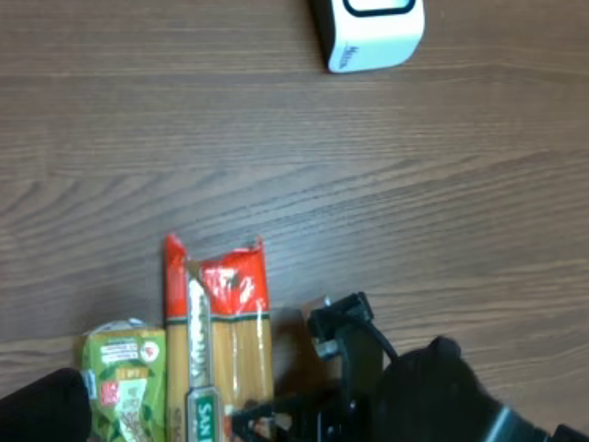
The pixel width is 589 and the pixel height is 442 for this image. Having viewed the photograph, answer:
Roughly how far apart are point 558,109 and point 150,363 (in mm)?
490

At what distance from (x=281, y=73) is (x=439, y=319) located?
277mm

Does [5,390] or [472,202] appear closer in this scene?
[5,390]

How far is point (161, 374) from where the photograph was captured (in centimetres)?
38.5

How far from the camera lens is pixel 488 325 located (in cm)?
48.0

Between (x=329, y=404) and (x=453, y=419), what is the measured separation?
113 millimetres

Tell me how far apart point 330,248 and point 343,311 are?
0.120 metres

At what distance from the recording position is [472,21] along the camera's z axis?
0.547 meters

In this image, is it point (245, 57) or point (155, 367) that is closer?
point (155, 367)

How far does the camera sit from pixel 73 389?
95 mm

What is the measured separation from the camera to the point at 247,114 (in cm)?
47.5

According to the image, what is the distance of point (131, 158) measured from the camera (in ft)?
1.468

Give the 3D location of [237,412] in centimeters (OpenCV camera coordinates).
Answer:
(-4.1, 14.1, 38.4)

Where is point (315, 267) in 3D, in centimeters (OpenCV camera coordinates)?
(1.9, 4.1, 45.9)

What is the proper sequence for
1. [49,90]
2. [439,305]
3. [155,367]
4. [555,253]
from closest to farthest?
[155,367], [49,90], [439,305], [555,253]

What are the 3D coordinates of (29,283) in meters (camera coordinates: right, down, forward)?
(-0.201, 0.048, 0.414)

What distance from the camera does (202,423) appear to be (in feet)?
1.237

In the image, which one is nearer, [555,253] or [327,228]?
[327,228]

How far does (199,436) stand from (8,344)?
0.523ft

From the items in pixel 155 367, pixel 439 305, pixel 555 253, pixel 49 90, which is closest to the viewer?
pixel 155 367

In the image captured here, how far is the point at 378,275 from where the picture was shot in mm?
469

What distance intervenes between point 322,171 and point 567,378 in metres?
0.320

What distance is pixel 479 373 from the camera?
469 millimetres
